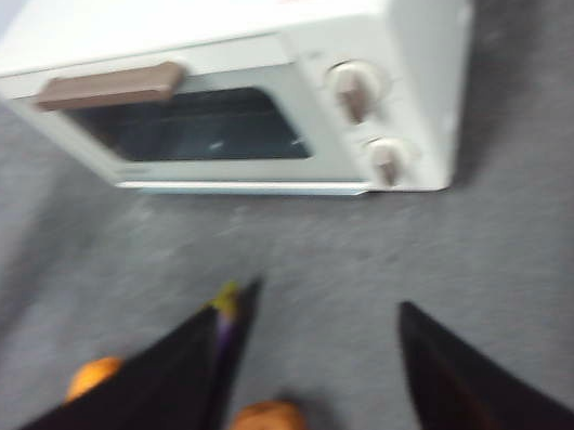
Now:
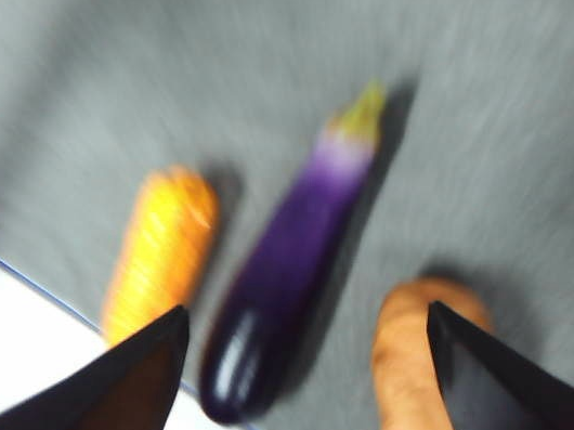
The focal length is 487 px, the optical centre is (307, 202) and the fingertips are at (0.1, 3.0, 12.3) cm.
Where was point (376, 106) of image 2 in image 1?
[233, 291]
